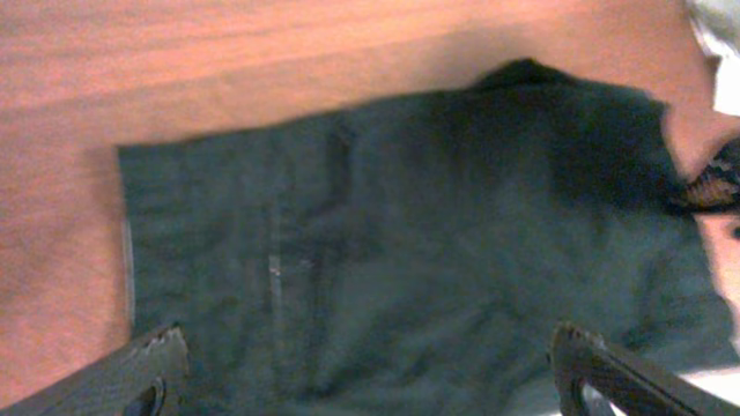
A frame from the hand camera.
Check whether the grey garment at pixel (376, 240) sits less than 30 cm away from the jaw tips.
yes
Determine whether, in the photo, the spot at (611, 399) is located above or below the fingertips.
below
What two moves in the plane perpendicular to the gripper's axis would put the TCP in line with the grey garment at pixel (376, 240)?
0.4 cm right and 9.5 cm down
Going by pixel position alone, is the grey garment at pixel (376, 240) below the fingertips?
no
